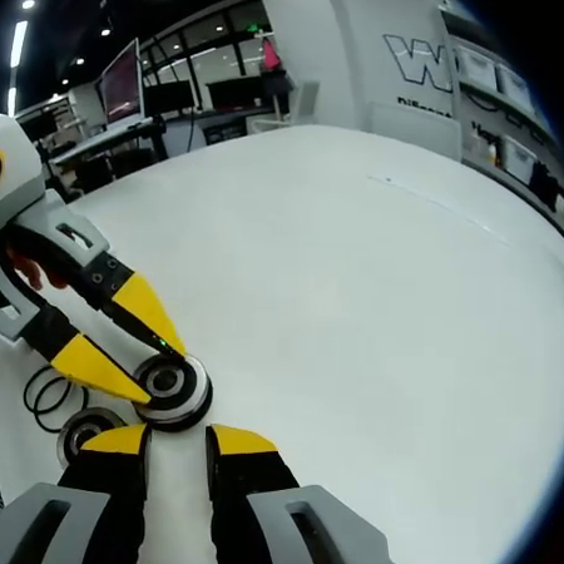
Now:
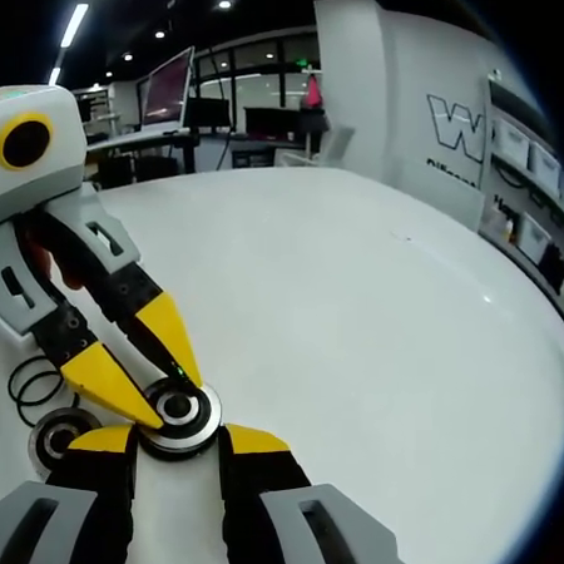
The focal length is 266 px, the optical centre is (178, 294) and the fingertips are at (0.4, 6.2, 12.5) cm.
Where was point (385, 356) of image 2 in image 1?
[377, 299]
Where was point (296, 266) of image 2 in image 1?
[274, 228]
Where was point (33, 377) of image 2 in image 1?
[45, 386]
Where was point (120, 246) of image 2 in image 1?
[90, 240]
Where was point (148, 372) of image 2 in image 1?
[139, 352]
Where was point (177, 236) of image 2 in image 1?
[156, 223]
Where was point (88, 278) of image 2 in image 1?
[69, 276]
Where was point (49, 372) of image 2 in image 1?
[58, 378]
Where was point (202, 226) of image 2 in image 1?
[178, 208]
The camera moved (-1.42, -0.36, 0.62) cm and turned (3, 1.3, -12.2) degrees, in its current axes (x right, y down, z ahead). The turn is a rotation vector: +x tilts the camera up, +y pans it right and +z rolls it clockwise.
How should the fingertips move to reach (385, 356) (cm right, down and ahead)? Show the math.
In image 1: (377, 299)
Lens distortion: too large to triangulate
Depth by eye ~ 15.0 cm
Right of the camera ~ 15.4 cm
Down from the camera ~ 4.6 cm
From the fingertips = (right, down, depth) - fingertips = (15.4, 4.6, 15.0) - (0.4, 6.2, 12.5) = (15.0, -1.6, 2.5) cm
Would closing now pinch that exact spot? no
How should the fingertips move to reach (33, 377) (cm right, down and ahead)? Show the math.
In image 1: (45, 386)
Lens distortion: too large to triangulate
Depth by eye ~ 15.2 cm
Right of the camera ~ -9.7 cm
Down from the camera ~ 5.6 cm
From the fingertips = (right, down, depth) - fingertips = (-9.7, 5.6, 15.2) - (0.4, 6.2, 12.5) = (-10.1, -0.6, 2.7) cm
Would closing now pinch that exact spot? no
